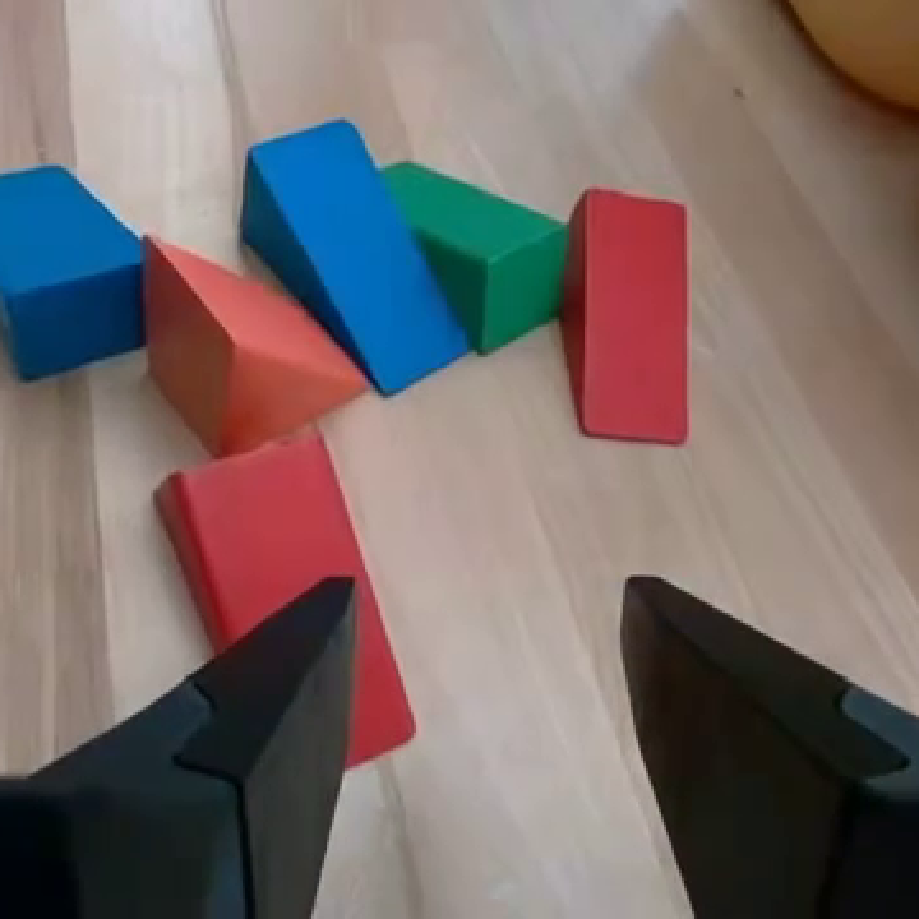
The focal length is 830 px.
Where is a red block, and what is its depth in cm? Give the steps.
Position in the image: (624, 305)
Opposite edges: (624, 195), (624, 437)
Size in the image = 437 - 195 = 242 px
True size ≈ 6.3 cm
Depth = focal length × true size / size in the image = 830 × 6.3 / 242 = 21.6 cm
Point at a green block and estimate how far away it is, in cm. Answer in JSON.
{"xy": [493, 246], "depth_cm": 19.6}
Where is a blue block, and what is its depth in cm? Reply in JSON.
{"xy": [52, 251], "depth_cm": 16.6}
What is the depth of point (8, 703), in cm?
13.9
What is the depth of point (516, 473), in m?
0.19
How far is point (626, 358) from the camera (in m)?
0.20
